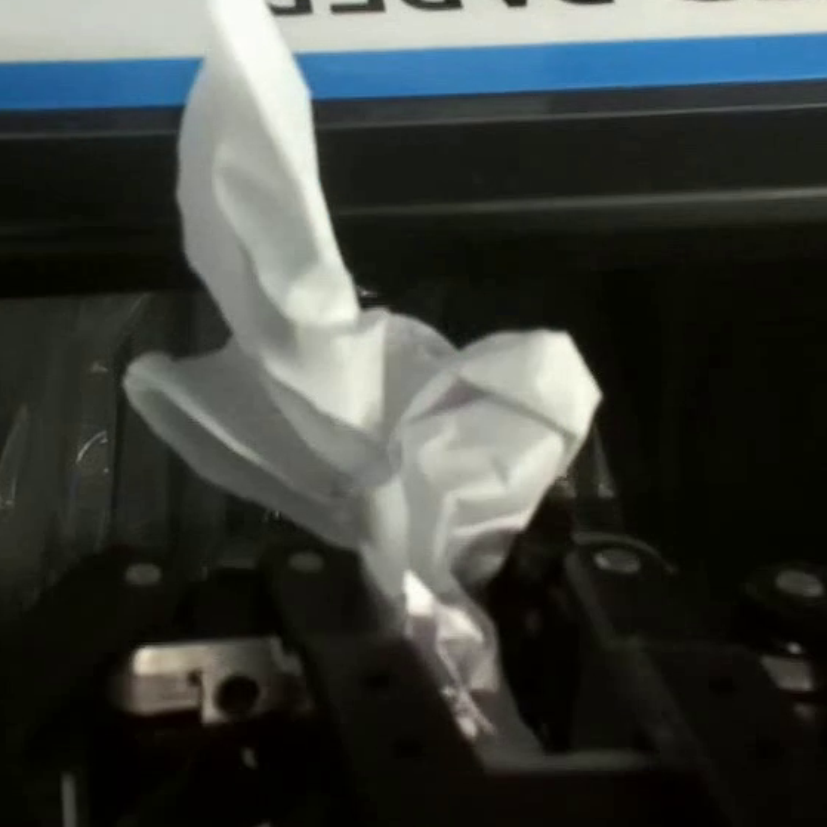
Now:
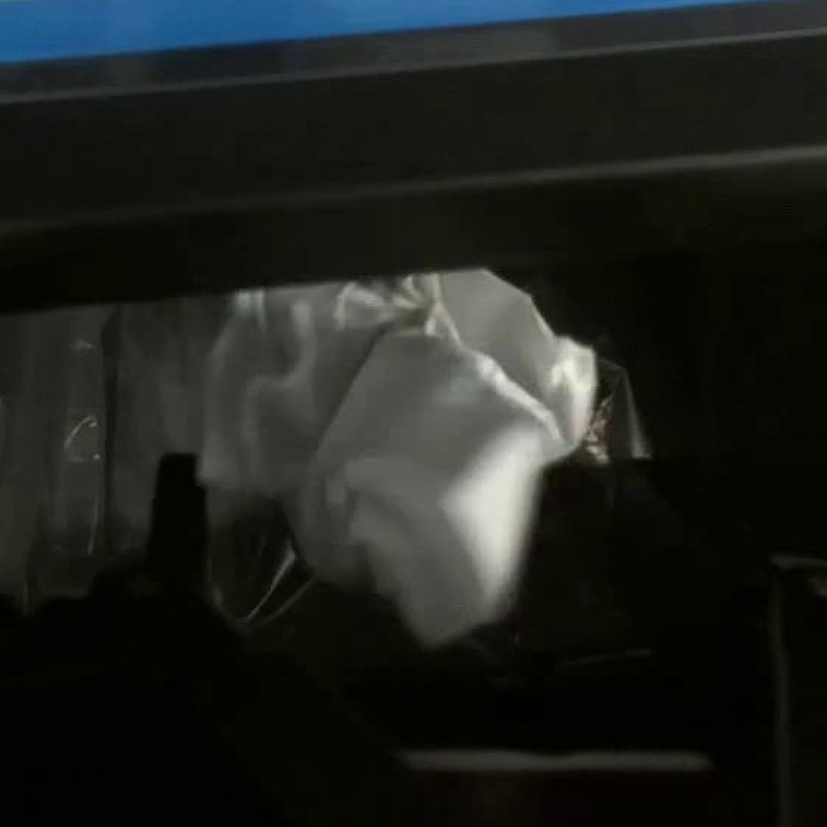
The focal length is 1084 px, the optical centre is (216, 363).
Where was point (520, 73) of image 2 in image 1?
[470, 131]
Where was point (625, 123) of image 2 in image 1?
[546, 171]
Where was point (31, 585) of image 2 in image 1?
[39, 588]
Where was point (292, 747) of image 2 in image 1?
on the gripper
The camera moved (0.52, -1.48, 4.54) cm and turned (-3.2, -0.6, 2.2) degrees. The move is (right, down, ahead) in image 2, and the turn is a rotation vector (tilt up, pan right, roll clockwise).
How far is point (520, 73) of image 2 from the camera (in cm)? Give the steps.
Match in image 1: (470, 131)
Lens distortion: small
Corrected for the turn = (470, 131) rotated by (3.2, 0.6, -2.2) degrees = (475, 56)
Shift in x = 475 − 520 = -45 px
Pixels from centre = 475 − 216 = 259 px
Depth = (focal length × move right − pixels from centre × move ahead) / shift = (1084 × 0.52 − 259 × 4.54) / (-45) = (563.68 − 1175.86) / (-45) = -612.18 / (-45) = 13.6 cm
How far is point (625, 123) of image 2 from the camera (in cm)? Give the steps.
Match in image 1: (546, 171)
Lens distortion: small
Corrected for the turn = (546, 171) rotated by (3.2, 0.6, -2.2) degrees = (554, 94)
Shift in x = 554 − 625 = -71 px
Pixels from centre = 554 − 216 = 338 px
Depth = (focal length × move right − pixels from centre × move ahead) / shift = (1084 × 0.52 − 338 × 4.54) / (-71) = (563.68 − 1534.52) / (-71) = -970.84 / (-71) = 13.7 cm
